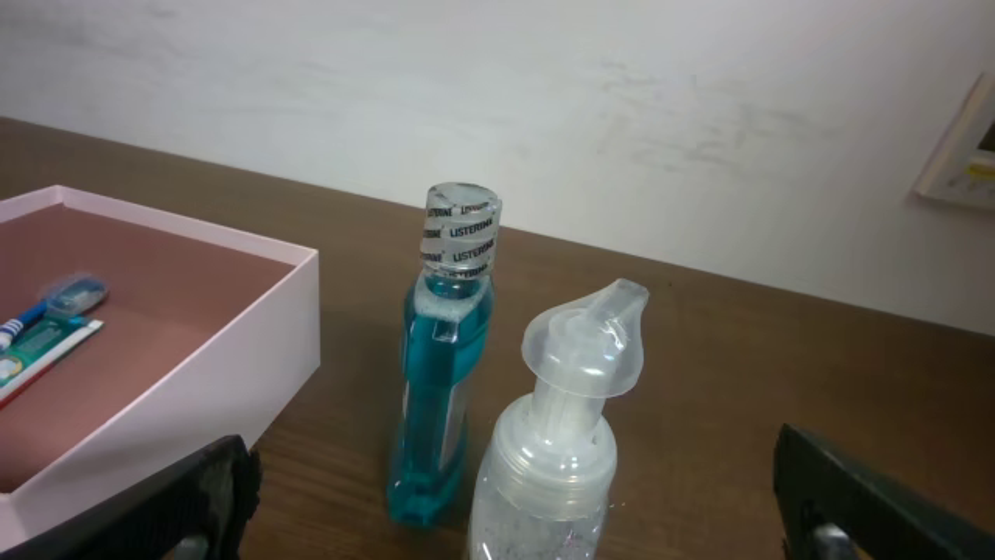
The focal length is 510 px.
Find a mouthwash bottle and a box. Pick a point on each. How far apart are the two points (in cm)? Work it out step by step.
Mouthwash bottle: pixel (451, 294), depth ~ 21.0 cm
Box: pixel (195, 364), depth ~ 21.8 cm
Gap across the image ~ 11.7 cm
Depth gap = 21.8 - 21.0 = 0.8 cm
Distance = sqrt(gap across the image**2 + depth gap**2) = sqrt(11.7**2 + 0.8**2) = 11.7 cm
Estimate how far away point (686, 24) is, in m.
0.492
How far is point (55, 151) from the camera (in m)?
0.610
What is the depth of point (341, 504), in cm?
26.9
